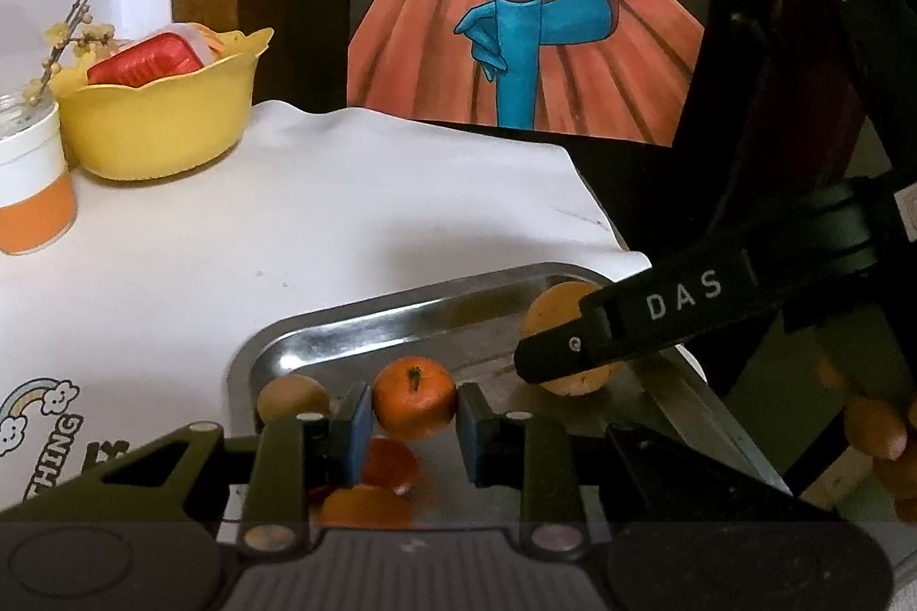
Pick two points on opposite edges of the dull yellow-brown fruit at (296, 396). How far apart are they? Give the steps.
True size: about 2.9 cm
Opposite edges: (255, 403), (327, 392)
Size in the image = sqrt((327 - 255)^2 + (403 - 392)^2) = 73 px
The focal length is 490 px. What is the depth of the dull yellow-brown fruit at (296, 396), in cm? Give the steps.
Distance from the camera = focal length * true size / size in the image = 490 * 2.9 / 73 = 19.5 cm
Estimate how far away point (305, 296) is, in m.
0.27
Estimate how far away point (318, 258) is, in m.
0.30
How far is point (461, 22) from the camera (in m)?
0.65
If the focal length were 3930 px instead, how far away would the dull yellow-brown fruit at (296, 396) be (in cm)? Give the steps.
Distance from the camera = focal length * true size / size in the image = 3930 * 2.9 / 73 = 156.1 cm
